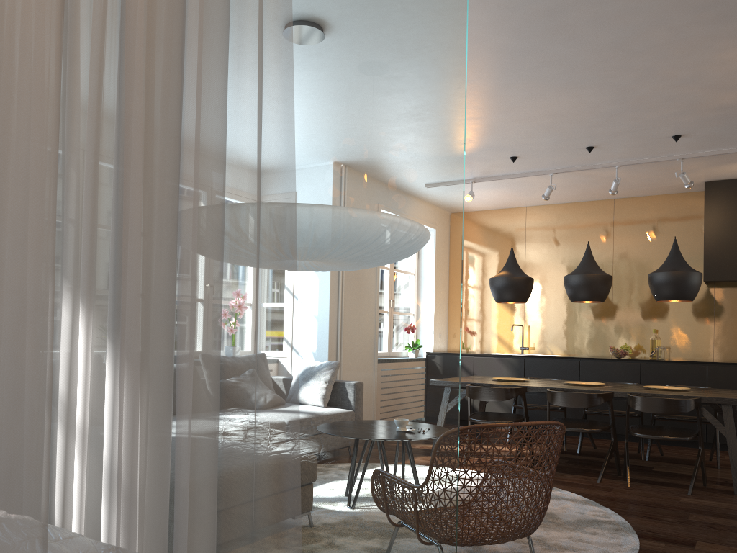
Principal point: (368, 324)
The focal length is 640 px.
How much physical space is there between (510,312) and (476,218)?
136 cm

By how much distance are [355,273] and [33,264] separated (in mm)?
1358

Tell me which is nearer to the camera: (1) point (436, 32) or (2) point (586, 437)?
(1) point (436, 32)

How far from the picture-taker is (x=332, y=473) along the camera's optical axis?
2.04 meters

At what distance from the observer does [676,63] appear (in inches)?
155

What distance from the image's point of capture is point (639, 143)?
553cm

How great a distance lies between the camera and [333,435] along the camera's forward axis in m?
2.05

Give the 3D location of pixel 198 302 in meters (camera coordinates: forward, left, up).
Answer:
(0.93, 0.25, 0.03)

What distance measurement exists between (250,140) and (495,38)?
3090 millimetres

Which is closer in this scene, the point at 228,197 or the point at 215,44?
the point at 215,44

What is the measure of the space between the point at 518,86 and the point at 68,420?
165 inches

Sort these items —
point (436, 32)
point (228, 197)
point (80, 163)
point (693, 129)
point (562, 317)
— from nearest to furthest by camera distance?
1. point (80, 163)
2. point (228, 197)
3. point (436, 32)
4. point (693, 129)
5. point (562, 317)

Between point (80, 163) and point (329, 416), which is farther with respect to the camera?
point (329, 416)

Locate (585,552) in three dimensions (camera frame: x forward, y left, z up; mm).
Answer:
(3151, -1074, -1130)

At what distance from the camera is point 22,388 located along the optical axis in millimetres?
698

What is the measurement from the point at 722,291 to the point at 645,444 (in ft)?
6.36

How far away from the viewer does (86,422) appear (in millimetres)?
827

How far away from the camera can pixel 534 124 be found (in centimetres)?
511

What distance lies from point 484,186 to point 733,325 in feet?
10.2

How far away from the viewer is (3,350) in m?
0.69

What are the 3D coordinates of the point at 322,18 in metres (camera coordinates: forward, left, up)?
(2.12, 0.15, 1.02)

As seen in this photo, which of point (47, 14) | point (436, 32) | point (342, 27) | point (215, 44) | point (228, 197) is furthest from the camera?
point (342, 27)

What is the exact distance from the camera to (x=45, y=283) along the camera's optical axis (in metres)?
0.72
